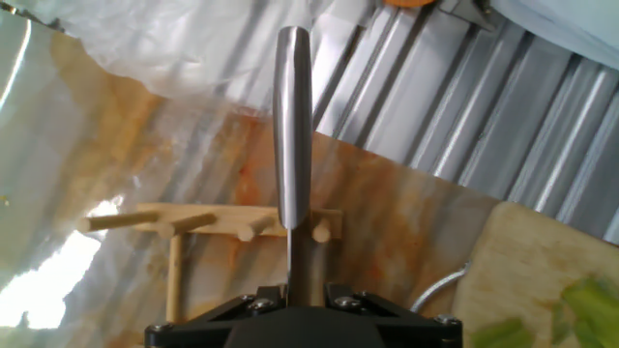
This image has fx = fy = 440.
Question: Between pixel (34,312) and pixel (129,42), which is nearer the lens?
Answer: Pixel (129,42).

